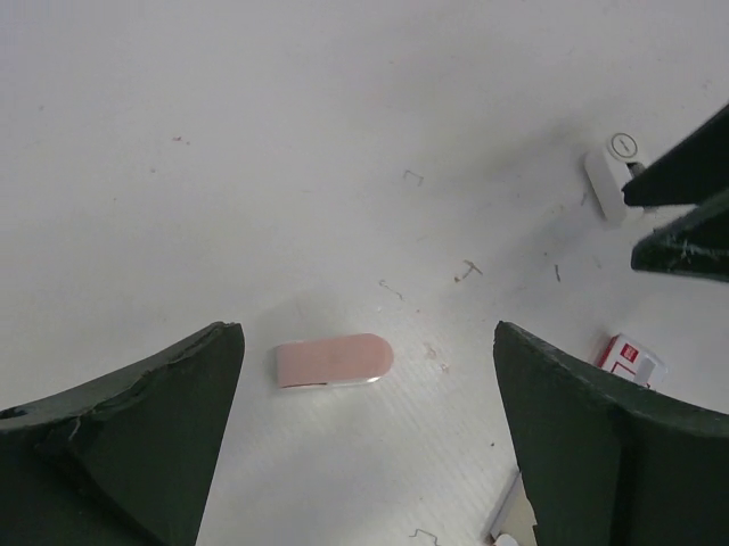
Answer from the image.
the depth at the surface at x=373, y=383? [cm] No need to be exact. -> 27cm
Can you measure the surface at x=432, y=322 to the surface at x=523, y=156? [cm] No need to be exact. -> 15cm
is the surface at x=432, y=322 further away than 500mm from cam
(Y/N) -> N
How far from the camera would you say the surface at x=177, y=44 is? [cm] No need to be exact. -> 32cm
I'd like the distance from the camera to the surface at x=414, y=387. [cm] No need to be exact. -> 27cm
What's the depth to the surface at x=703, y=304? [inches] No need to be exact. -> 13in
